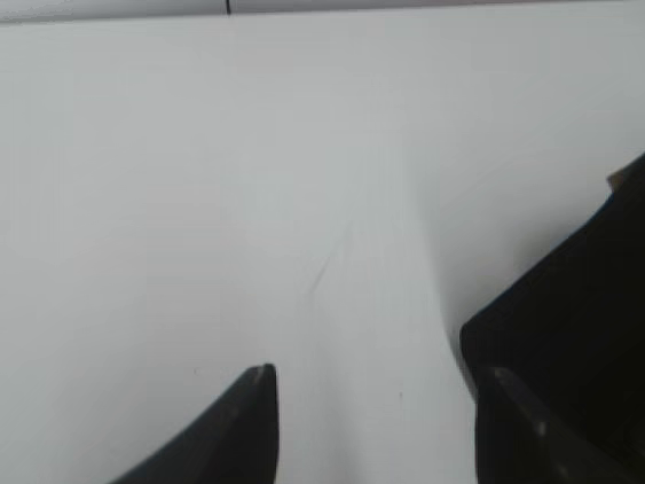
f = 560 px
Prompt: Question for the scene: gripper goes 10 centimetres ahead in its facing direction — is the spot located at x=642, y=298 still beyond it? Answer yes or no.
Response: no

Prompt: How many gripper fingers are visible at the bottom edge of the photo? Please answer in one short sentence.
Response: Two gripper fingers are visible.

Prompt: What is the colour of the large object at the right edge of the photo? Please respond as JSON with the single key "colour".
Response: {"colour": "black"}

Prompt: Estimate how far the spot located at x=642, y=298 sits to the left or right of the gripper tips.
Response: 8 centimetres to the right

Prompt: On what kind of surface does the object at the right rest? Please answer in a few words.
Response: A smooth, pale, flat surface.

